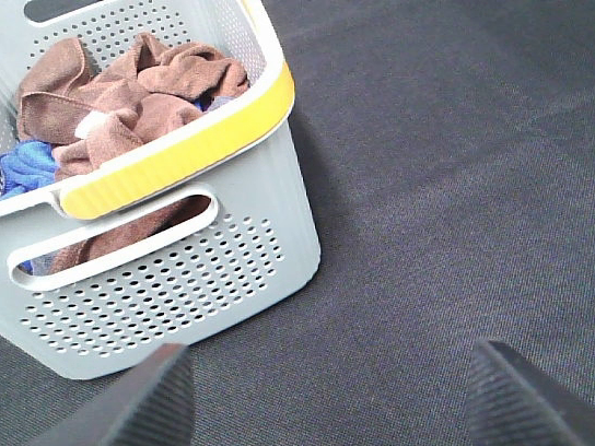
Is the reddish-brown towel at (123,93) on the right-hand or left-hand side of the blue cloth at (25,166) in this picture?
Answer:
Right
Given the blue cloth at (25,166), is the grey perforated basket at (177,296) left or right of it in the image?
Answer:
Right
Based on this camera view, which vertical direction (down or up) decreases the gripper's distance from the reddish-brown towel at (123,93)?
Answer:
Up
